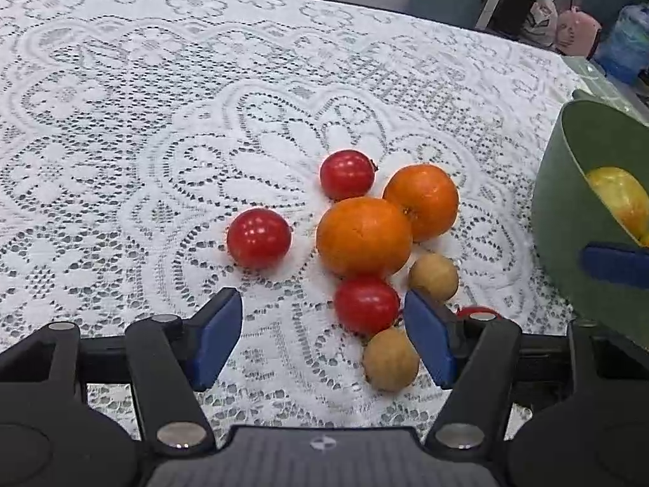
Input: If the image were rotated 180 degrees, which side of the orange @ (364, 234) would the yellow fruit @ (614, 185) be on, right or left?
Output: left
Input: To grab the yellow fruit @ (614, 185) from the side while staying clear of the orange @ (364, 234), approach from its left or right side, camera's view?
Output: right
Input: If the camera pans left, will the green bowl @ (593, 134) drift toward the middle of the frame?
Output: no
